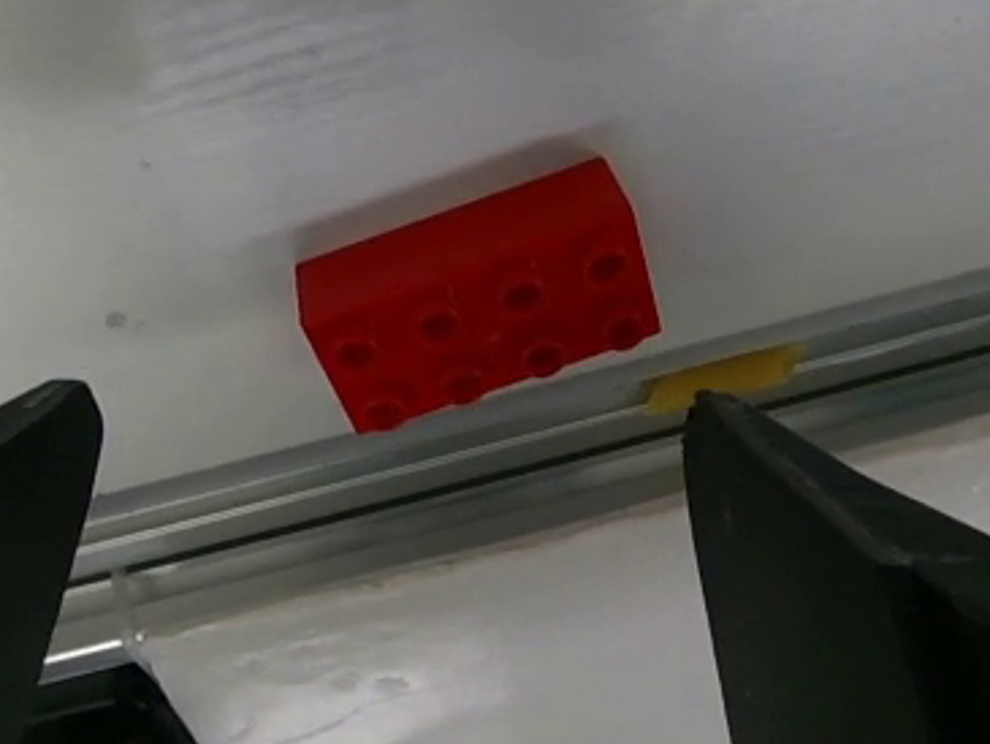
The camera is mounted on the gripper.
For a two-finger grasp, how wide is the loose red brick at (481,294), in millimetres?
36 millimetres
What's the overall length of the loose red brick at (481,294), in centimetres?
6.3 centimetres
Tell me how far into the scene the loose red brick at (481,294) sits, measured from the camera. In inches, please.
7.7 inches
